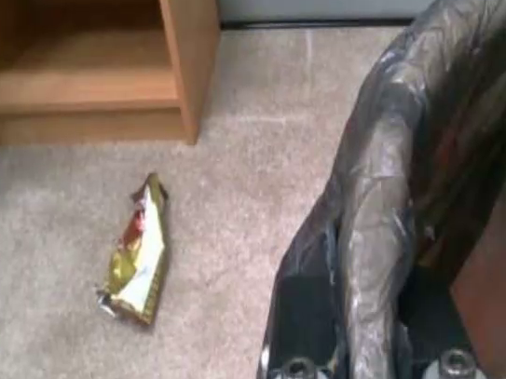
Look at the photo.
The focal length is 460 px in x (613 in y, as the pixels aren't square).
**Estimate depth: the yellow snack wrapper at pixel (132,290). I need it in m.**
0.590 m

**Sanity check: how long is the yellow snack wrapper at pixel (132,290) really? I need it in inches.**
7.1 in

